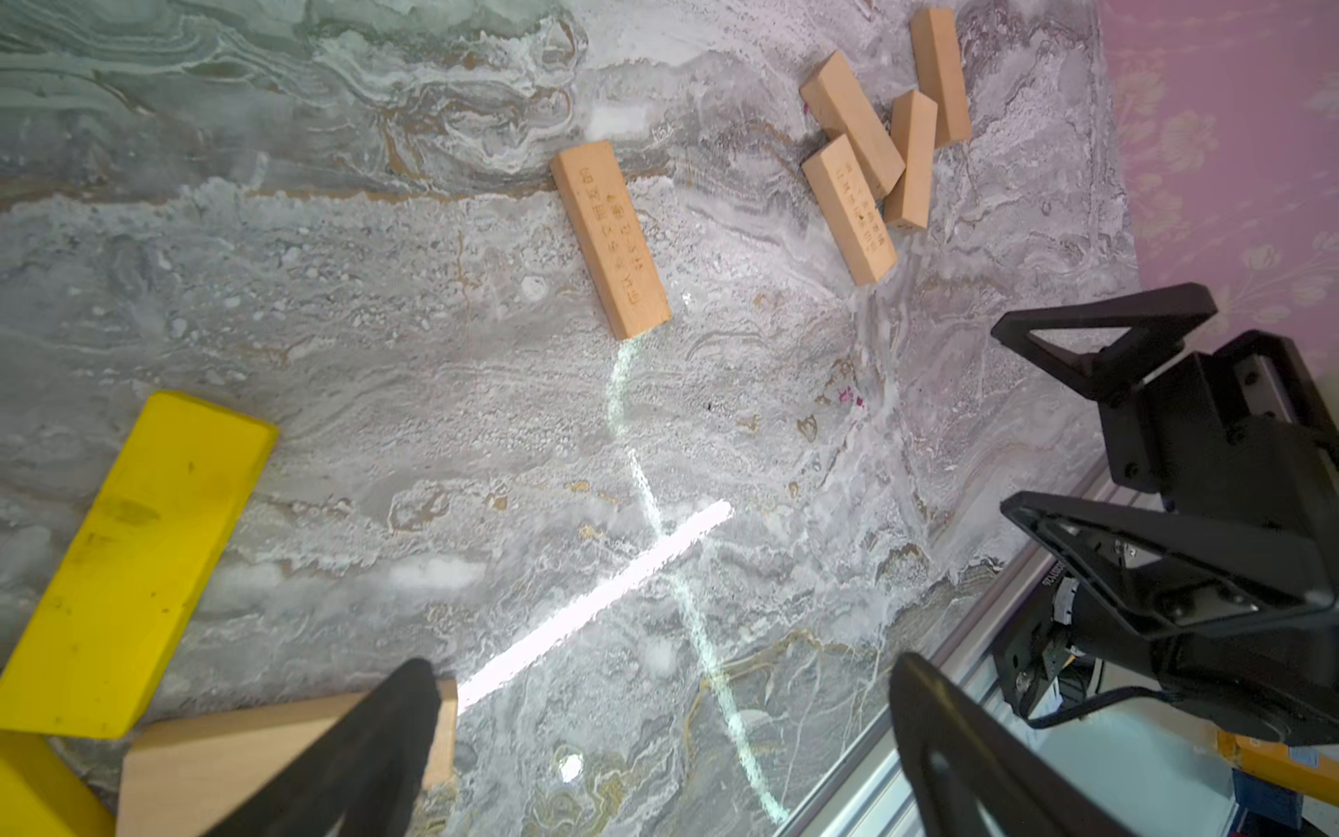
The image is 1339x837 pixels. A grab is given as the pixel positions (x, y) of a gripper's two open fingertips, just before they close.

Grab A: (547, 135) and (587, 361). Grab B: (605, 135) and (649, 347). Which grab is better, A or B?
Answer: B

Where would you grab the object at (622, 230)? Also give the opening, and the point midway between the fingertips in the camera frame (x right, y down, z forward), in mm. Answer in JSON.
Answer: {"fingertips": [[561, 265], [651, 232]], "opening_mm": 47, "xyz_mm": [-24, -68, 208]}

